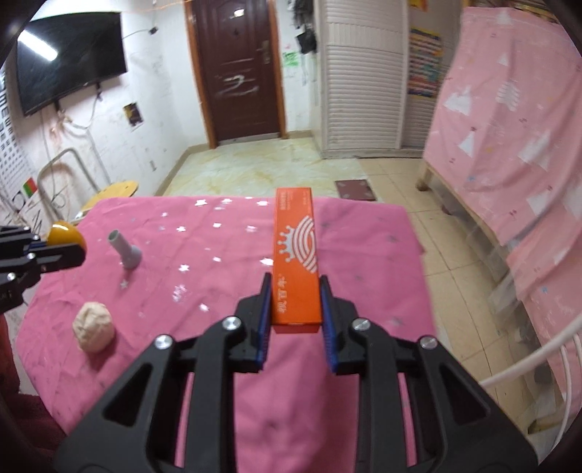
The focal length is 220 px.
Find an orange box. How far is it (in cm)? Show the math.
Position in the image: (295, 278)
Opposite edges: (274, 260), (317, 260)
Apparent size = 317 - 274 = 43 px
Actual size ≈ 2.2 cm
Distance from the camera = focal length · actual size / apparent size = 220 · 2.2 / 43 = 11.3 cm
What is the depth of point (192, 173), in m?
1.984
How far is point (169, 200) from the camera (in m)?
0.314
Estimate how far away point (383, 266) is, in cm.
20.8
